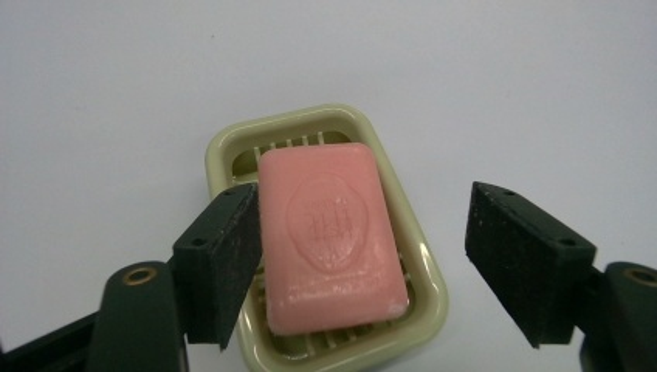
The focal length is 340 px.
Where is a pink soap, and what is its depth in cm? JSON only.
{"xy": [333, 276], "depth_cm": 11.7}
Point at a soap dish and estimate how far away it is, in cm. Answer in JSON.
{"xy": [347, 349], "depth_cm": 12.5}
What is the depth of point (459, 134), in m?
0.211
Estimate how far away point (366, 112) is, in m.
0.215
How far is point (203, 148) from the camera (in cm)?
19.7
